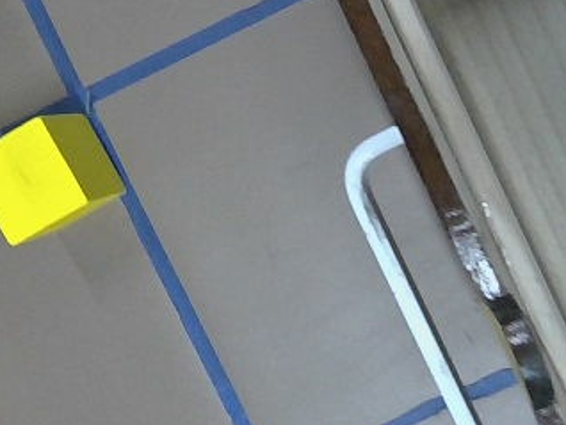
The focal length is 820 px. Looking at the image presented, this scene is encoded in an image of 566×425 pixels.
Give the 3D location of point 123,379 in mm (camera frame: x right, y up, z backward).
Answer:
(-89, -95, -488)

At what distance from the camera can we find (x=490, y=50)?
15.51 inches

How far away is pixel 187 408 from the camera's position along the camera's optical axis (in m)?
0.48

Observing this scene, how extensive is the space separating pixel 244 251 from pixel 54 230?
4.25 inches

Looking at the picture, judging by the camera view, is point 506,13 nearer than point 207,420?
Yes

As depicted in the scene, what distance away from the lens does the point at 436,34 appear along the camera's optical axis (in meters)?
0.40

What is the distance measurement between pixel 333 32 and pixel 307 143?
0.06 metres

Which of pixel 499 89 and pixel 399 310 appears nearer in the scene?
pixel 499 89

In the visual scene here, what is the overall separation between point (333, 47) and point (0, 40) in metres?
0.18

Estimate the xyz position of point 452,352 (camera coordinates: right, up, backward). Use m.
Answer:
(0.094, -0.078, -0.450)

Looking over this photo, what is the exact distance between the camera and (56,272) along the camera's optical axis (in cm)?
48.6

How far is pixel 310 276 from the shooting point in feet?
1.50

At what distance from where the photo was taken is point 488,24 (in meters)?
0.39

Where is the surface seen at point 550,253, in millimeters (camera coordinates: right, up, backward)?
(137, -21, -409)

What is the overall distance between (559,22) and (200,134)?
7.87 inches

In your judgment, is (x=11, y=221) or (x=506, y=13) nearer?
(x=506, y=13)

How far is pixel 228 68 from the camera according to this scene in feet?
1.48

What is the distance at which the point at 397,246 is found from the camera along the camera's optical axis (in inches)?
17.58

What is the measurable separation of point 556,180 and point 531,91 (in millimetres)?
47

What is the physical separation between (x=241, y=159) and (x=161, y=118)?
1.93 inches

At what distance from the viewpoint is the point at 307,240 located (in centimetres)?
45.5
